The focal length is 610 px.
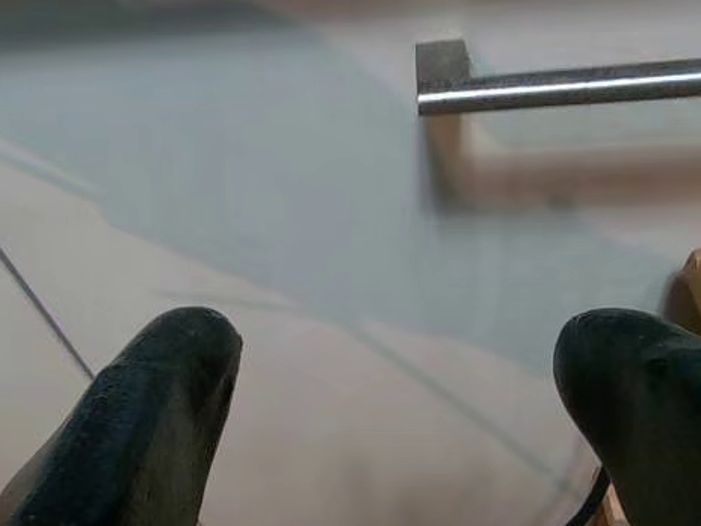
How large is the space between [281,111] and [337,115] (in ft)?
0.06

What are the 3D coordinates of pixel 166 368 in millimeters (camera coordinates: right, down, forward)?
(-23, 13, 76)

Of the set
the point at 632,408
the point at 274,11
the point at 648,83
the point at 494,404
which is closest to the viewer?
the point at 632,408

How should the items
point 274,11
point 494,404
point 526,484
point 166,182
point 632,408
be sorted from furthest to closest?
point 526,484
point 494,404
point 166,182
point 274,11
point 632,408

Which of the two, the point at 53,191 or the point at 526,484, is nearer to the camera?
the point at 53,191

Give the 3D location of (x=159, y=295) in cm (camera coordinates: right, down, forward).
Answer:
(-8.8, 1.5, 28.0)

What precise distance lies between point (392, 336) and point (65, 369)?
18.7 centimetres

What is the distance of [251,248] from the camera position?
25.2 cm

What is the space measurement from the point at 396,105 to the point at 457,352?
0.435ft

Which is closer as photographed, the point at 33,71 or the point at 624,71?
the point at 624,71

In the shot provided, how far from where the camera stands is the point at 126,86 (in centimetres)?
20.3

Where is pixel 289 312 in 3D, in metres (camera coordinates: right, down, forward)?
(-0.028, 0.023, 0.279)

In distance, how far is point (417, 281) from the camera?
25.5 cm

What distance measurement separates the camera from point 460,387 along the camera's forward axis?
0.31 metres

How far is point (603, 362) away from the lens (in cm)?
8.8

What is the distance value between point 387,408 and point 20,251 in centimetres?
19.5

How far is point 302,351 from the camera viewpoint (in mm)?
298

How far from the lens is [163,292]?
27.8 cm

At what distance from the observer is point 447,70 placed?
0.18 metres

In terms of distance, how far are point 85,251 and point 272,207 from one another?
0.09m

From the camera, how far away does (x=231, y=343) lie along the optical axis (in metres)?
0.10

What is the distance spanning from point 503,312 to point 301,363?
0.344 feet

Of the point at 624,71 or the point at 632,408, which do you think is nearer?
the point at 632,408
